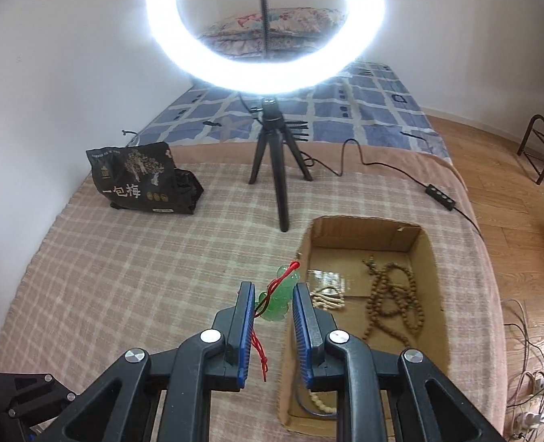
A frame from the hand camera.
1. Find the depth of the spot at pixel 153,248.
40.0 cm
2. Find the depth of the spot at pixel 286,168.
50.7 cm
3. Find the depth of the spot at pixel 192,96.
95.5 cm
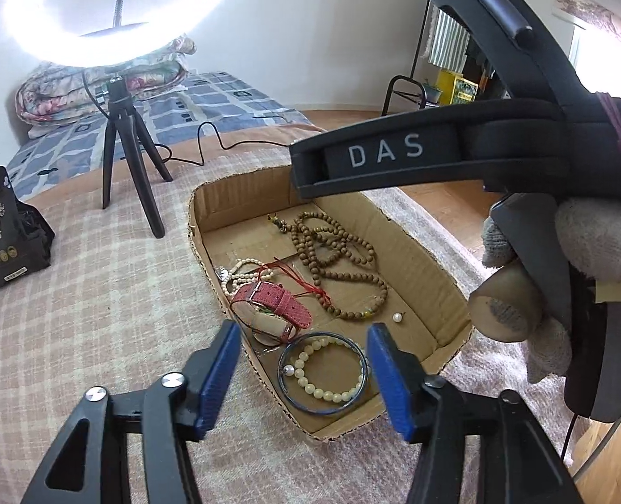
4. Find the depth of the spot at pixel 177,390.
6.7 cm
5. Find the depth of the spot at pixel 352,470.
15.7 cm
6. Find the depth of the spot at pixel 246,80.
139.3 cm
